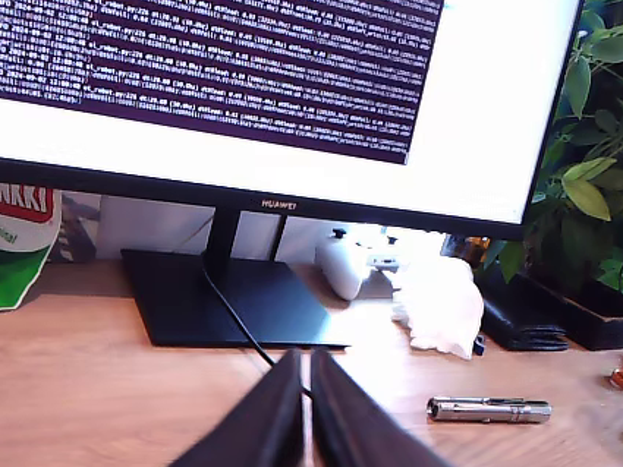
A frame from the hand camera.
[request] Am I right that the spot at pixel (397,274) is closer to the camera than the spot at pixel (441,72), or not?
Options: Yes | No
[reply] No
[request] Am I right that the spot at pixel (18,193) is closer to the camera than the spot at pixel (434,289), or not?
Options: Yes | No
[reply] Yes
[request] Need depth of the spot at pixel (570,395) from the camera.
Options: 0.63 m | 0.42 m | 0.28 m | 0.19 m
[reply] 0.63 m
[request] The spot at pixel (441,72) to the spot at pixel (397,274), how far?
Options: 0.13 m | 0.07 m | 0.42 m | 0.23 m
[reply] 0.23 m
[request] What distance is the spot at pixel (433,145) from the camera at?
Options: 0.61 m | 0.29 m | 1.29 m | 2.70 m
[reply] 0.61 m
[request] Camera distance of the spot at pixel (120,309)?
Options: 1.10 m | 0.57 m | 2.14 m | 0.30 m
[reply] 0.57 m
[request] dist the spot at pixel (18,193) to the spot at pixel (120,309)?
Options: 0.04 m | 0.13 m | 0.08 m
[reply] 0.13 m
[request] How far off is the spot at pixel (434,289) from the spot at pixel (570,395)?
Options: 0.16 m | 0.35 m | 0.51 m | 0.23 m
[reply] 0.16 m
